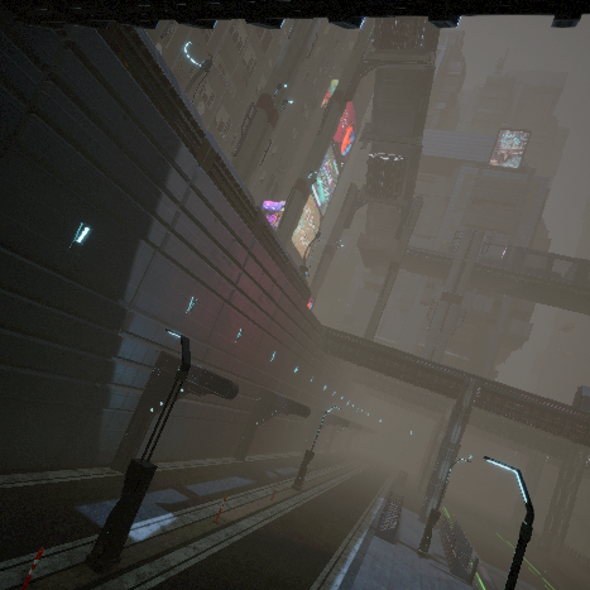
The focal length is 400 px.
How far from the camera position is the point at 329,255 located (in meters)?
46.4

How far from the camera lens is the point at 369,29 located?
38659 millimetres

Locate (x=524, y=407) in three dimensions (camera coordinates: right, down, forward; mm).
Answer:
(17326, 8637, 31943)

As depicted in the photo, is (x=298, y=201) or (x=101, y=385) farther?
(x=298, y=201)

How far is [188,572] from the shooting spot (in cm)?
1008

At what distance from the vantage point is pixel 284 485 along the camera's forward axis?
956 inches

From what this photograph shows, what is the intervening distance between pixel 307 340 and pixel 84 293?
2317 centimetres

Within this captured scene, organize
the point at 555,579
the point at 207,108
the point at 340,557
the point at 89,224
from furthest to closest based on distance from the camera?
the point at 555,579 > the point at 207,108 > the point at 340,557 > the point at 89,224

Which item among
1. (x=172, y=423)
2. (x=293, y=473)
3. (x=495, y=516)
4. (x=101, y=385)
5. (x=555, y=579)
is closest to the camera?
(x=101, y=385)

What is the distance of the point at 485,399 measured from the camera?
32679 millimetres

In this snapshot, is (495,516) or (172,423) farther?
(495,516)

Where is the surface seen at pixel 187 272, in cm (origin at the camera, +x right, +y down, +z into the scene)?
(-445, -91, 1637)

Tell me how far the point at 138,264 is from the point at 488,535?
52865 millimetres

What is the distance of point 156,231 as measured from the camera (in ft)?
45.9

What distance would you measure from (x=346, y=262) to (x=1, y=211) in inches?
2738

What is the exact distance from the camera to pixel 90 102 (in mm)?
10519

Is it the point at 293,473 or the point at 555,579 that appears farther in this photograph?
the point at 555,579

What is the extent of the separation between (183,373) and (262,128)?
21.1 metres

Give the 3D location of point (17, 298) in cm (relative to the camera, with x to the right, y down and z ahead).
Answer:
(-723, 10, 992)

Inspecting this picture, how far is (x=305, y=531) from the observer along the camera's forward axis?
1746 cm

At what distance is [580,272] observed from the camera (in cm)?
4610

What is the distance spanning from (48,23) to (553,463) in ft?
238

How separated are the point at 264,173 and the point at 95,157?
3075 centimetres
